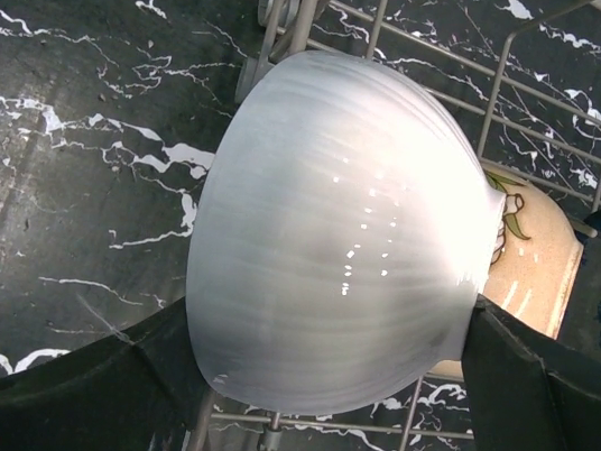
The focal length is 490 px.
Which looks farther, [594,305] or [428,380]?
[428,380]

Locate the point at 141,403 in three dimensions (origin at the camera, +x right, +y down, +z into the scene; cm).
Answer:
(-3.0, 3.4, 9.7)

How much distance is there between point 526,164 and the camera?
35.1 centimetres

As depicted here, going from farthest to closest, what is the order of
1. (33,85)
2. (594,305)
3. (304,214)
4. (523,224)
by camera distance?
(33,85)
(594,305)
(523,224)
(304,214)

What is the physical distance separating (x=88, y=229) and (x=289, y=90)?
8.06 inches

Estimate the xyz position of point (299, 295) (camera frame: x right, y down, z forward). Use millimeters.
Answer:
(0, 16, 111)

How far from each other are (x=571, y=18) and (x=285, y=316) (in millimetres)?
362

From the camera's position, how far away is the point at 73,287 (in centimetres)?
28.7

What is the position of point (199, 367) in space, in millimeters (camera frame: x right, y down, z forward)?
(-26, 37, 129)

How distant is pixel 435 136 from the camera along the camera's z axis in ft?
0.396

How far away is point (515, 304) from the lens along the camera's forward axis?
198 mm

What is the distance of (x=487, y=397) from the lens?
0.354ft

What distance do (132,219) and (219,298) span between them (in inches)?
7.55

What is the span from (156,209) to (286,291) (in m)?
0.200

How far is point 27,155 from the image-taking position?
0.276 metres

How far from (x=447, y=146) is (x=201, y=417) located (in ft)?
0.317

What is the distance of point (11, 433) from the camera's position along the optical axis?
6.3 centimetres

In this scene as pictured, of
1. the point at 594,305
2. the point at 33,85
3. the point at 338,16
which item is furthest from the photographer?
the point at 338,16

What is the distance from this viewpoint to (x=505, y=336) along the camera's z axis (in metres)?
0.098

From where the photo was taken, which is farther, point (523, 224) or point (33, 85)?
point (33, 85)

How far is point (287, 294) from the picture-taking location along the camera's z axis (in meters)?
0.111

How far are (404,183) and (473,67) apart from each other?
262 millimetres

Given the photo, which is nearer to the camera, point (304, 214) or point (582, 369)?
point (582, 369)
